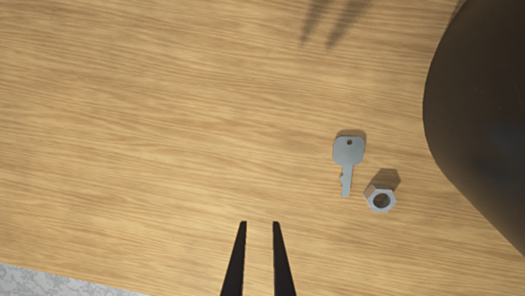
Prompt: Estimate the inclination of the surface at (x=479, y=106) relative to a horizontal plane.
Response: 81°

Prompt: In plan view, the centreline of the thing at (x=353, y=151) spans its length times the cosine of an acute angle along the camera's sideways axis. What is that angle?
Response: 90°

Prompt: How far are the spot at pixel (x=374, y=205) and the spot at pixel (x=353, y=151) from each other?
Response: 4.5 cm

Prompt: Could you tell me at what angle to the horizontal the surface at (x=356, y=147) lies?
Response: 1°

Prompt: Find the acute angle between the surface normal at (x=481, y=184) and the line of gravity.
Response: 81°

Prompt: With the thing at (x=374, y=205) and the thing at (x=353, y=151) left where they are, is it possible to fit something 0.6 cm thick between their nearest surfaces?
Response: Yes

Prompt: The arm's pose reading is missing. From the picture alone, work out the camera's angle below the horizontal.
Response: 73°

